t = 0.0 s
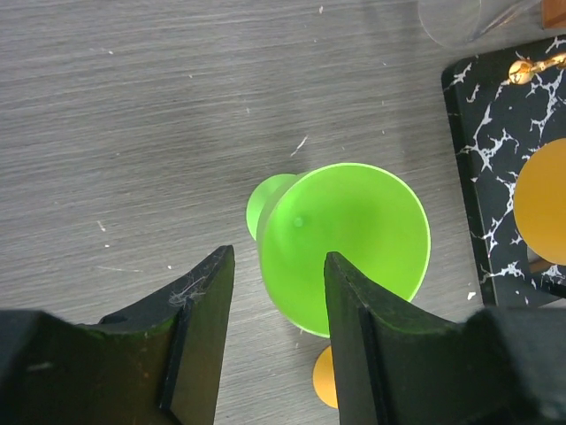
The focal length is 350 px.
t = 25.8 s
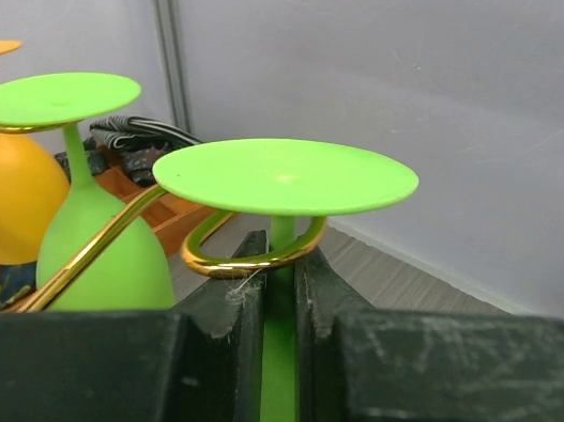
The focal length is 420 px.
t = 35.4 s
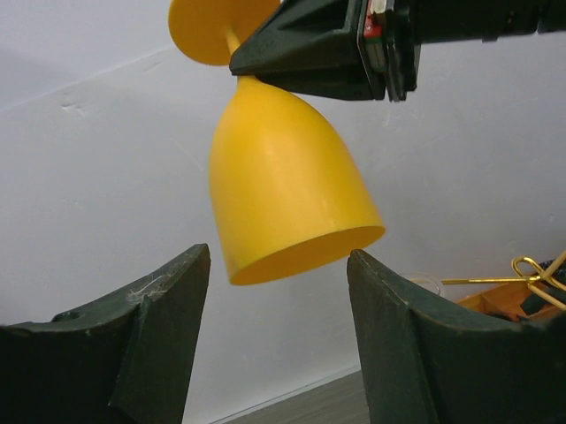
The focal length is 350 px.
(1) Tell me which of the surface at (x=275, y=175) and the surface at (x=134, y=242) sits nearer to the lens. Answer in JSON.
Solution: {"answer": "surface at (x=275, y=175)"}
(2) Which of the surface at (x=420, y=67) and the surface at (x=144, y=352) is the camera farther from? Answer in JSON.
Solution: {"answer": "surface at (x=420, y=67)"}
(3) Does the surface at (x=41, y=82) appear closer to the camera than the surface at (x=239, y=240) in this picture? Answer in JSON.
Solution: {"answer": false}
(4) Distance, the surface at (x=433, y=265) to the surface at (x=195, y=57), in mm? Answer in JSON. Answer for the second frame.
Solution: {"answer_mm": 499}
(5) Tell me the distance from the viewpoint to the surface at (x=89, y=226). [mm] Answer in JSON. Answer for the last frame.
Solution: {"answer_mm": 509}
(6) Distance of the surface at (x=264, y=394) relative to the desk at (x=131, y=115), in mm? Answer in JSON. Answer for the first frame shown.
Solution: {"answer_mm": 286}
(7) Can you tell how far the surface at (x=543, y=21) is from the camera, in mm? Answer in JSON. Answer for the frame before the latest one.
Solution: {"answer_mm": 355}
